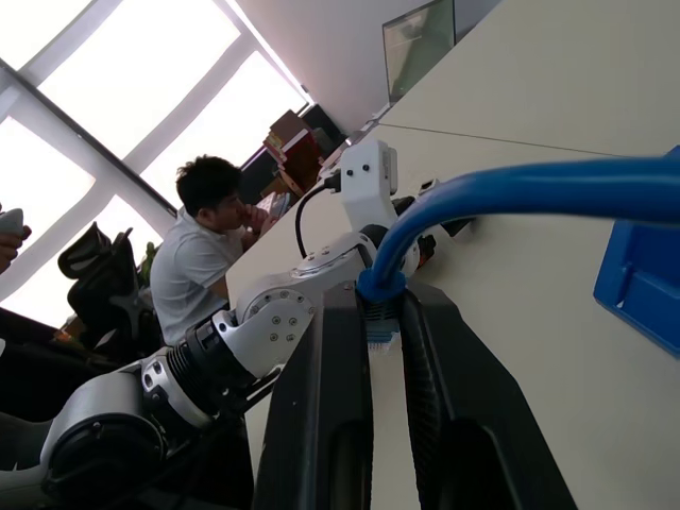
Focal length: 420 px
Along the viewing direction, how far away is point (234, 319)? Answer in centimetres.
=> Depth: 29.2 centimetres.
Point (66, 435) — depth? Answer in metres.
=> Maybe 0.246 metres.
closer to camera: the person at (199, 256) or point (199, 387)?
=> Point (199, 387) is closer.
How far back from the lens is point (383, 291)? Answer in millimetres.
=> Looks like 89 millimetres.
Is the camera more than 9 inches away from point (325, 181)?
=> Yes.
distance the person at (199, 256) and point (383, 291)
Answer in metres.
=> I get 1.108 metres.
